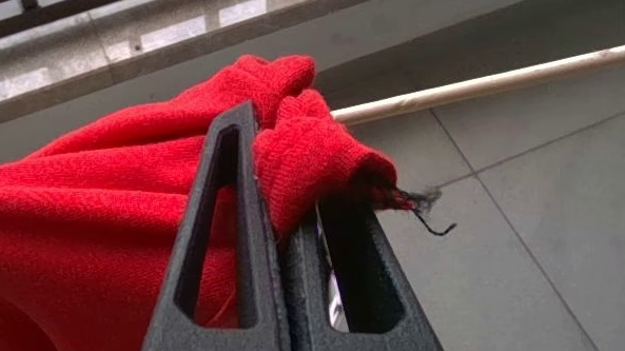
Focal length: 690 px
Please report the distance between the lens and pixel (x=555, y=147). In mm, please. Looks like 1233 mm.
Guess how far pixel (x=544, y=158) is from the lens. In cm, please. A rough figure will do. Estimated at 122 cm.
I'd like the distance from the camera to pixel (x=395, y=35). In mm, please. About 1184 mm.
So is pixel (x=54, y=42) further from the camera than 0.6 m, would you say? Yes.
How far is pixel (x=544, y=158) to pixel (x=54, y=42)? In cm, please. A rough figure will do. I'd say 82 cm.
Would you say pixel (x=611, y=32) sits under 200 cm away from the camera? Yes.
